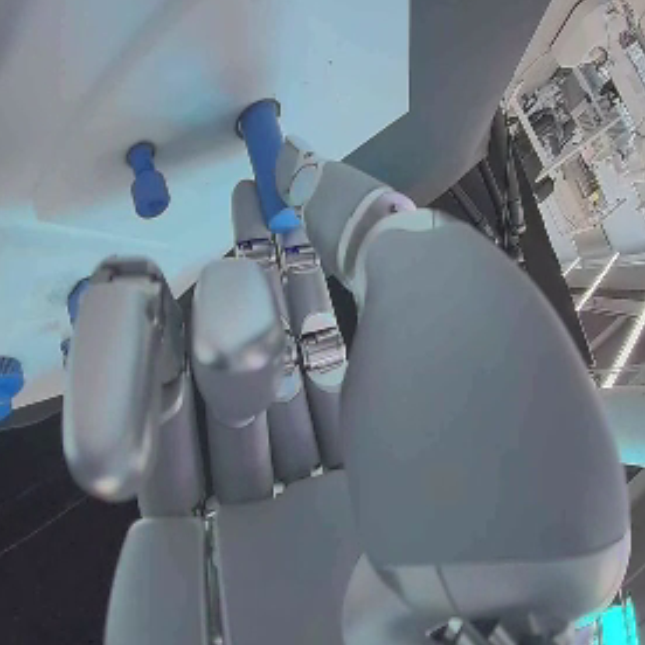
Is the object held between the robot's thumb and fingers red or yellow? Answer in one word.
Blue
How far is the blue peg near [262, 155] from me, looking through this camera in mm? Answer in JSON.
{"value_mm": 117}
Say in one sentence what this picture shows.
A grey robotic hand is gripping a blue peg-like piece at a pale surface, with more blue pieces nearby.
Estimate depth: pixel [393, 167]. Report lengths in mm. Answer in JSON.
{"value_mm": 302}
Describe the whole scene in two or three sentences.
A grey, jointed robotic hand fills much of the view, with its thumb and fingertips around a blue peg-like piece at a pale, bluish-white surface. Other blue pieces can be seen to the left, along the same surface. The background has dark areas, and on the right there is a cluttered pale area with bright strips of light below it.
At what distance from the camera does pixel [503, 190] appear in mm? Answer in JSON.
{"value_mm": 567}
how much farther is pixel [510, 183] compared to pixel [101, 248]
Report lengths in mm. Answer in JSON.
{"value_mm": 405}
